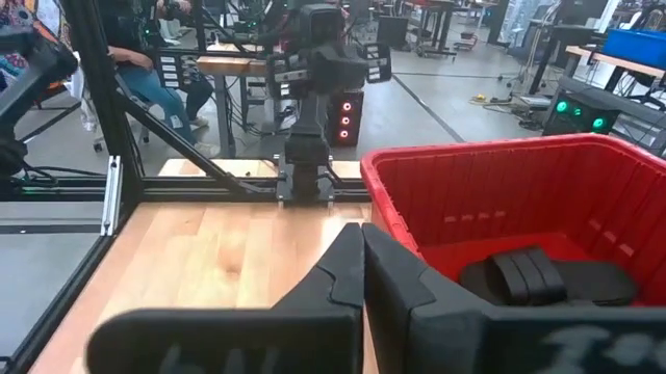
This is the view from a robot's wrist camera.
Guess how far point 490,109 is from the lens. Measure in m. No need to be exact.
4.3 meters.
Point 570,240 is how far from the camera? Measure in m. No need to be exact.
0.6 meters.
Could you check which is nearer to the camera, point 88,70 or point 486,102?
Point 88,70.
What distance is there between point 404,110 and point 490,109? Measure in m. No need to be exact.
1.2 meters.
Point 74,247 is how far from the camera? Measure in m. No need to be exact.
0.6 meters.
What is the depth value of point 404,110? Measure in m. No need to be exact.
4.1 meters.
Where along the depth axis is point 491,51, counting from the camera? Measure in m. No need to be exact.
5.8 meters.
